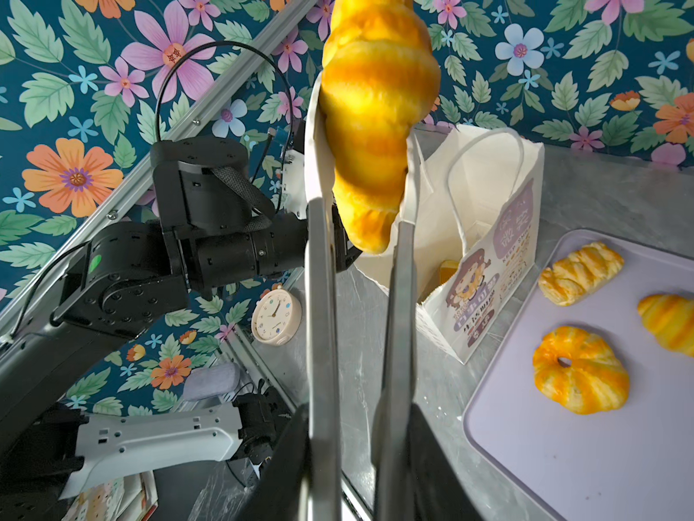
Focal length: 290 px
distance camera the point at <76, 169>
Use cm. About 48.6 centimeters.
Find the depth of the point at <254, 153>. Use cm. I'd say 66.3 centimeters.
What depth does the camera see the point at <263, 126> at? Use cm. That's 65.3 centimeters.
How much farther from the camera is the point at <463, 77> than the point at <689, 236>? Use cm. Approximately 21.3 centimeters.
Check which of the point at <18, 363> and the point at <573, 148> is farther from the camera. The point at <573, 148>, I'd say.
